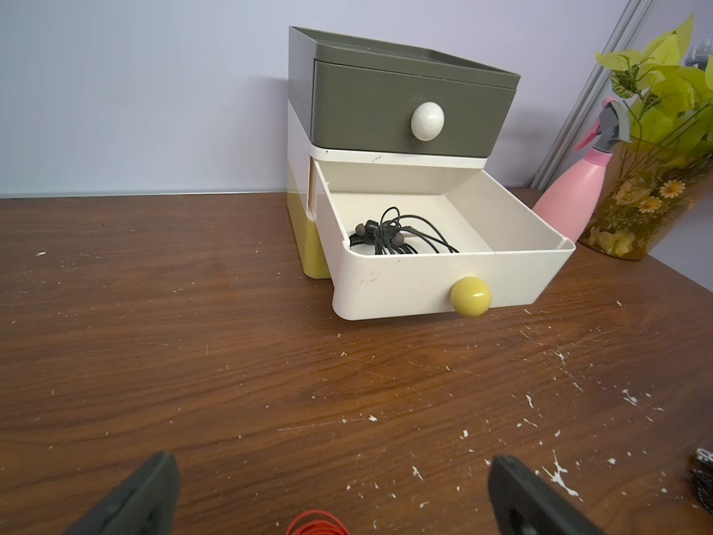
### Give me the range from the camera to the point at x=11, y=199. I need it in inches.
About 15.6in.

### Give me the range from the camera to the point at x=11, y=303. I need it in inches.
About 10.7in.

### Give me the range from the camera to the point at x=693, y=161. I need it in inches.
About 18.6in.

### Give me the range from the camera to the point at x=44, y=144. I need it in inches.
About 16.2in.

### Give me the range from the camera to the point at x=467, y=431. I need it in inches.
About 10.0in.

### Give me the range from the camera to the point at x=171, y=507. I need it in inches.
About 3.2in.

